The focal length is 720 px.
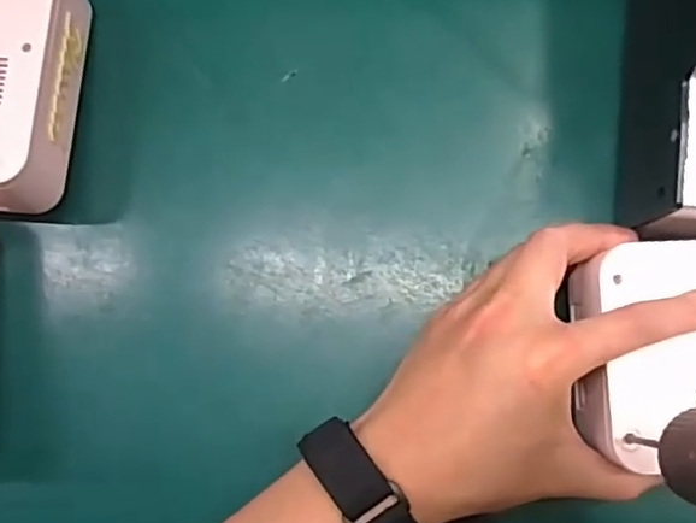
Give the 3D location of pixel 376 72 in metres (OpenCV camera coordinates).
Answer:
(0.015, -0.099, 0.392)

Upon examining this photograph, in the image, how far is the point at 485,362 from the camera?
28.5cm

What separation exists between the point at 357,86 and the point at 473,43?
6.5cm

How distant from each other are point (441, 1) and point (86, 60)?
0.625 feet

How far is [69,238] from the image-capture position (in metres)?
0.383

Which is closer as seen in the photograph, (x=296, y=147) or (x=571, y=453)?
(x=571, y=453)

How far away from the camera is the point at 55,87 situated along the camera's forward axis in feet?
1.155

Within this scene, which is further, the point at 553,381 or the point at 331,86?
the point at 331,86

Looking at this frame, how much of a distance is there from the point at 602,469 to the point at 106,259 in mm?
266

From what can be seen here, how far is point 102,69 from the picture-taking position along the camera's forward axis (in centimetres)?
38.7

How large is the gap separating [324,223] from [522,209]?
10.2 centimetres

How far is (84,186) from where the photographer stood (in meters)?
0.384

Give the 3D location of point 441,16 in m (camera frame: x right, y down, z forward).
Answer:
(0.050, -0.129, 0.393)

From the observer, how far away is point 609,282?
1.008 ft

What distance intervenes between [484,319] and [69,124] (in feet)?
0.761

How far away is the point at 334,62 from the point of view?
393mm

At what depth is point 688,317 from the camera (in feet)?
0.954

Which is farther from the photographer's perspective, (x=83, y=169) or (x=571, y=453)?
(x=83, y=169)

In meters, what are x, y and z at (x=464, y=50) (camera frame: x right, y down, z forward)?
(0.062, -0.111, 0.391)

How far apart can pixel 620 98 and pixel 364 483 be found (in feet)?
0.766

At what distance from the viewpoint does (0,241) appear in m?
0.385
